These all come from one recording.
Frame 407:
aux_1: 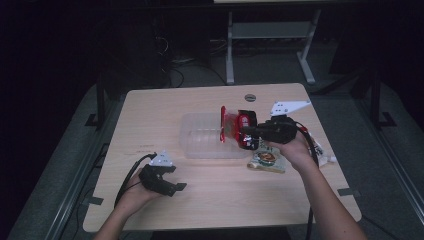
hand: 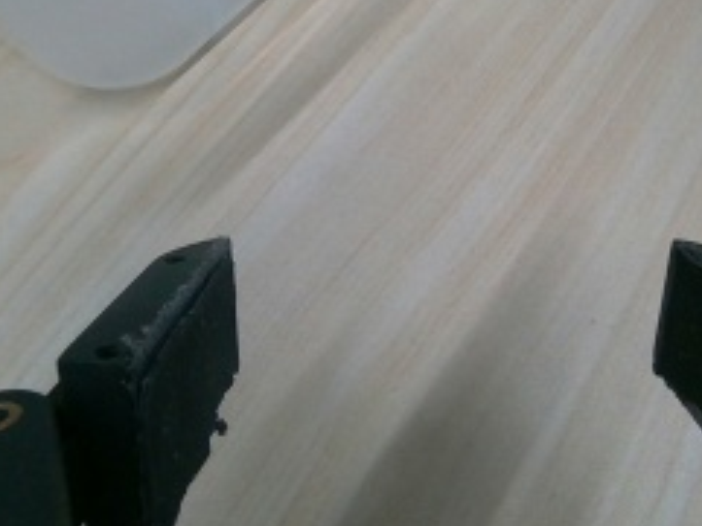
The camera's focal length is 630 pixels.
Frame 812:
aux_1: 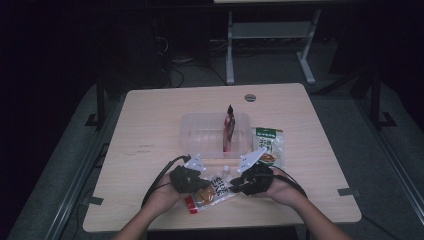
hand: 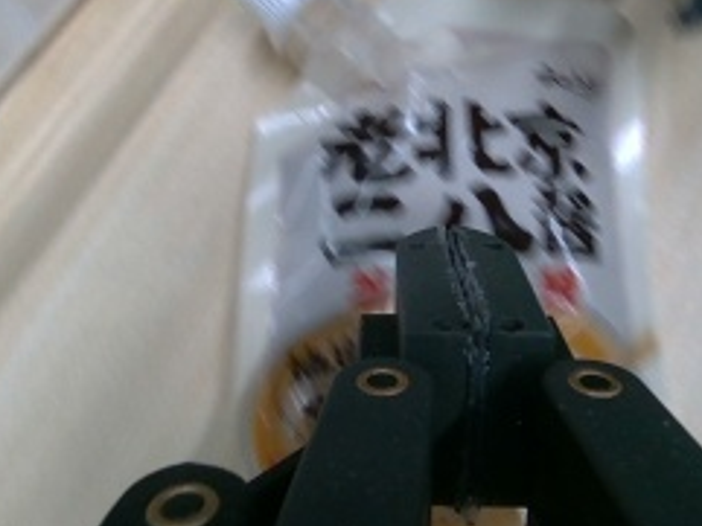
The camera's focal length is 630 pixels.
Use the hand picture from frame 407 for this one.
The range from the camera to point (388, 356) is 13.4 cm.
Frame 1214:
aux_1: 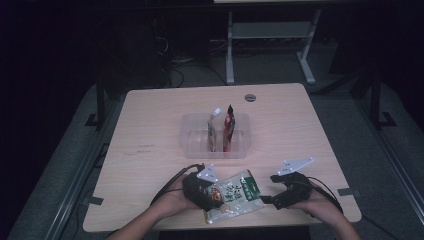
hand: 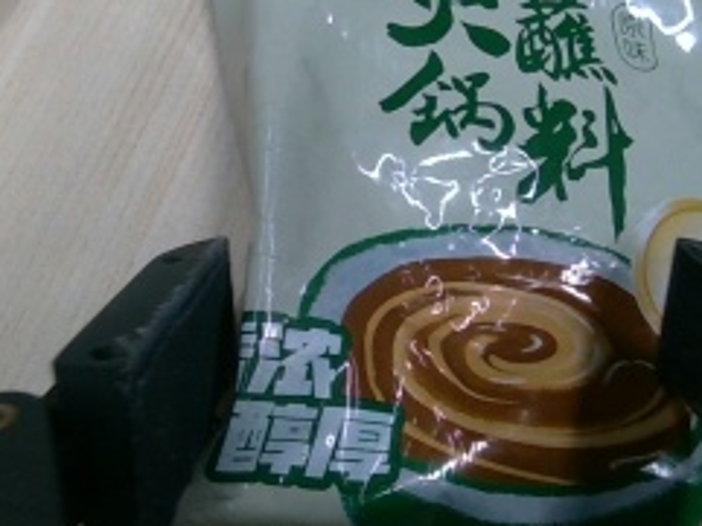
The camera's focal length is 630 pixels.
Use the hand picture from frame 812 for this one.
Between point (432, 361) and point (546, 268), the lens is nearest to point (432, 361).
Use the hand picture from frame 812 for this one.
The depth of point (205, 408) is 13.1 cm.
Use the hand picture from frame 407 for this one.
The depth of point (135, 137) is 15.2 cm.
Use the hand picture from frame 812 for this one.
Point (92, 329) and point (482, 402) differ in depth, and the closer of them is point (482, 402).
